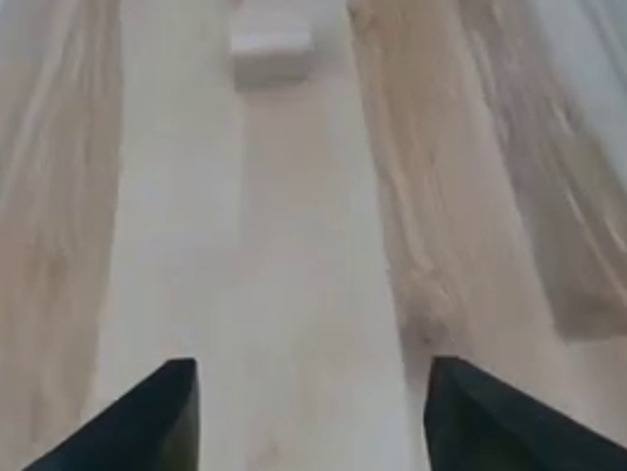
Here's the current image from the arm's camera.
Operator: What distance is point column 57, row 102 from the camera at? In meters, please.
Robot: 0.300m
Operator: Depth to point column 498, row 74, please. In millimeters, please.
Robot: 297mm
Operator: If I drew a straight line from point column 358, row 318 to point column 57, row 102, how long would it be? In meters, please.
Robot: 0.157m
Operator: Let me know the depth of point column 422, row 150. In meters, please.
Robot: 0.271m
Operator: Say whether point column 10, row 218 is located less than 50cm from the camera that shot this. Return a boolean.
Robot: true
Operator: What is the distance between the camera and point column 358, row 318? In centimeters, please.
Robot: 22.6cm
